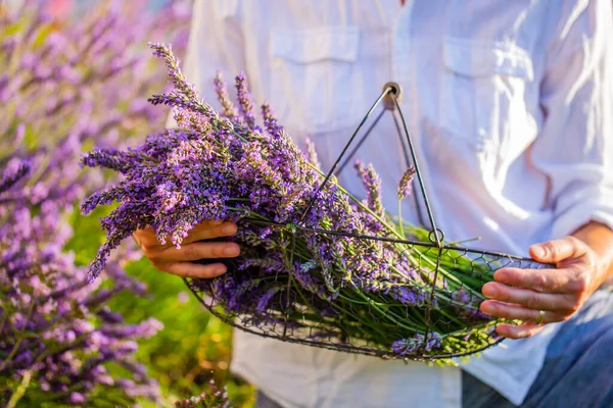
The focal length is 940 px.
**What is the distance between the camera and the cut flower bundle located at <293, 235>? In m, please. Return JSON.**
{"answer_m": 0.887}

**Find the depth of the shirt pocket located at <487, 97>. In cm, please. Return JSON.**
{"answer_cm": 117.0}

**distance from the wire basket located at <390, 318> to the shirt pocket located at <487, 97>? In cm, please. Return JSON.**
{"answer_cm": 36.0}

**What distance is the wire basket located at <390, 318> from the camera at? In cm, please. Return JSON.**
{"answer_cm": 95.4}

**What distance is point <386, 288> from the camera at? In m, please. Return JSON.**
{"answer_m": 0.942}

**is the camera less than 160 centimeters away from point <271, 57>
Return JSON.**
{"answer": true}

